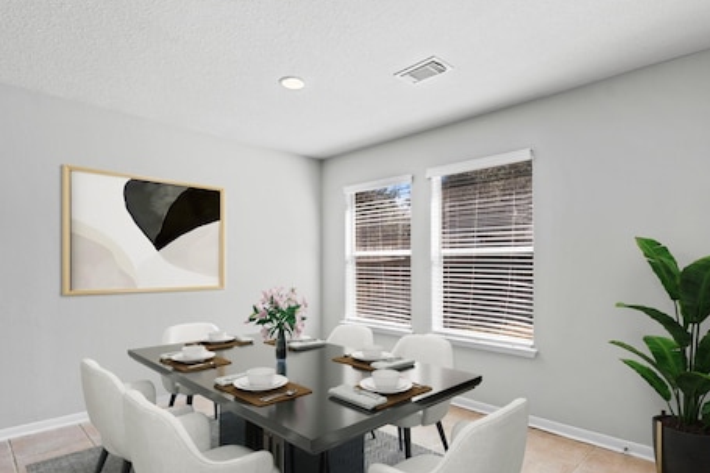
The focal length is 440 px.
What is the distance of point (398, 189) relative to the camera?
4688 millimetres

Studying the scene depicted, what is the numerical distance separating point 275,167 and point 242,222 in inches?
30.7

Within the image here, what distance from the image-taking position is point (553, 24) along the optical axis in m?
2.52

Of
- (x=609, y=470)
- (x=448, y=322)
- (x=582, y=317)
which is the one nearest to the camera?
(x=609, y=470)

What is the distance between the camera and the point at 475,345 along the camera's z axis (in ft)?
12.6

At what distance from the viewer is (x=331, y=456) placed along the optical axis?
79.4 inches

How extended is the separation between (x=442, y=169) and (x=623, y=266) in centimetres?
175

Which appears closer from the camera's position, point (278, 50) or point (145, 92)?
point (278, 50)

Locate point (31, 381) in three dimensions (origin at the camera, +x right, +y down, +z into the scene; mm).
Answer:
(-2537, 1144, 3325)

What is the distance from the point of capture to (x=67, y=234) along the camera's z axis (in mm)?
3552

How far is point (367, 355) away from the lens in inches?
96.0

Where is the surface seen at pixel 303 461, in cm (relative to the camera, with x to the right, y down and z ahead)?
(-25, 107, 201)

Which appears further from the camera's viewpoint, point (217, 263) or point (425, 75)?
point (217, 263)

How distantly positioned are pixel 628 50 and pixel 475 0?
121 cm

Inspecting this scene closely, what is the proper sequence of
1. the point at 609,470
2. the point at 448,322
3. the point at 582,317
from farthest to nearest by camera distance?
the point at 448,322
the point at 582,317
the point at 609,470

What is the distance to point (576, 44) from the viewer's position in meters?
2.74

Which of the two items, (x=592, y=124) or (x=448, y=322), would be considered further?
(x=448, y=322)

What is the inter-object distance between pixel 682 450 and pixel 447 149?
2.88m

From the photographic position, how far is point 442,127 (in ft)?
14.0

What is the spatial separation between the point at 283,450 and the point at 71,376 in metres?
2.52

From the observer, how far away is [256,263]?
4824 millimetres

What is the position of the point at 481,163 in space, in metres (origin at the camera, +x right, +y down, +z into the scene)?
(1.11, -0.63, 3.88)

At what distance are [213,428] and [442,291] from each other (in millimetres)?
2364
